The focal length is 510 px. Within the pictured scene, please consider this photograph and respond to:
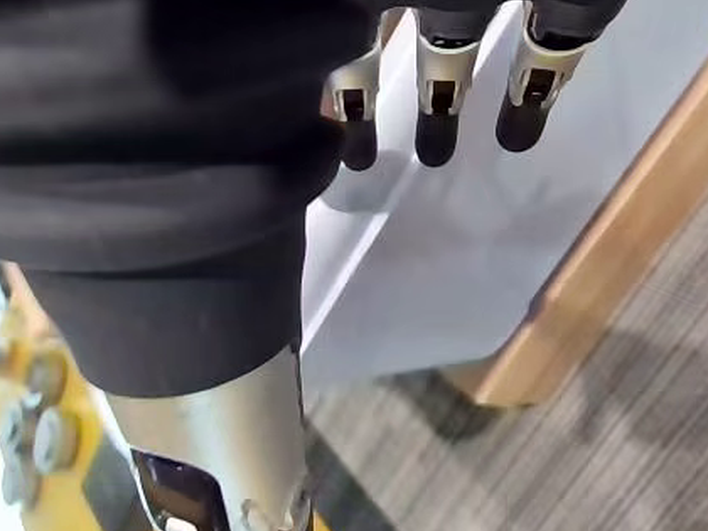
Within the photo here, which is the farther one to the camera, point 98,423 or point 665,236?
point 98,423

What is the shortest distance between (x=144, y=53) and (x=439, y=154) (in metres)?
0.140

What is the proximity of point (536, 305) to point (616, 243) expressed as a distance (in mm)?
103

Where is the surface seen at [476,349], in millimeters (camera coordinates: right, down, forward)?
(109, 74, 450)

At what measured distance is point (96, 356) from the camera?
62mm

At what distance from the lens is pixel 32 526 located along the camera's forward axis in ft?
2.674

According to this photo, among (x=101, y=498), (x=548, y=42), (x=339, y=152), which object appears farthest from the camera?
(x=101, y=498)

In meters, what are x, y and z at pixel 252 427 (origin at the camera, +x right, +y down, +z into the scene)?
(-0.014, 0.022, 0.069)

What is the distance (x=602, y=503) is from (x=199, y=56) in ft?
2.082

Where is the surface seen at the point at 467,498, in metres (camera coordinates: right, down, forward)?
(0.143, 0.291, 0.634)

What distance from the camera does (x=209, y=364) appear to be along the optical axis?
0.204 ft

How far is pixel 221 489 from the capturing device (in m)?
0.071

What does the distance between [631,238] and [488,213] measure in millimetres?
279

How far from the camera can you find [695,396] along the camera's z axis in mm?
512

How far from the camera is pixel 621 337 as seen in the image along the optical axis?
56.2 cm

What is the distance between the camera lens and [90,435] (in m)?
0.731

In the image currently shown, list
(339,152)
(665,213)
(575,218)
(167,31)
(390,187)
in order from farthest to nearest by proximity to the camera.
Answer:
(665,213)
(575,218)
(390,187)
(339,152)
(167,31)

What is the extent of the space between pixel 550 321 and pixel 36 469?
0.815 m

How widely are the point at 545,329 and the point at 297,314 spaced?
1.581ft

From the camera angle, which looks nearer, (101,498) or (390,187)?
(390,187)

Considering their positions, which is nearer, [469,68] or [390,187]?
[469,68]

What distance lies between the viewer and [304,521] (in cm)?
8.6

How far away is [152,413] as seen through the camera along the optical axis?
64 millimetres
